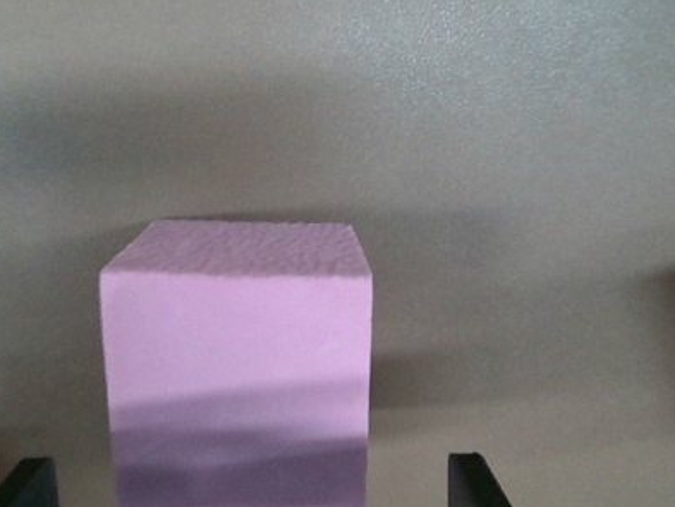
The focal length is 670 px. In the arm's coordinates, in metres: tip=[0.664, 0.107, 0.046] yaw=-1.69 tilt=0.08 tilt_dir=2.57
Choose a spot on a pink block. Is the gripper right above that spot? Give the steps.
Pink block: pixel (237, 389)
Going straight down, the gripper lands at: (253, 463)
Gap right in the image ≈ -0.002 m
Gap up in the image ≈ 0.025 m
Image right, in the arm's axes = (cos(yaw), sin(yaw)) = (cos(-1.69), sin(-1.69)) = (-0.119, -0.993)
Image up, in the arm's axes = (-sin(yaw), cos(yaw)) = (0.993, -0.119)
Move = gap right * image right + gap up * image up = -0.002 * (-0.119, -0.993) + 0.025 * (0.993, -0.119) = (0.025, -0.001) m
Goal = tip + move = (0.664, 0.107) + (0.025, -0.001) = (0.689, 0.106) m
Distance to move = sqrt(0.025^2 + (-0.001)^2) = 0.025 m
Lined up (within 0.02 m)? 0.025 >= 0.02, so no
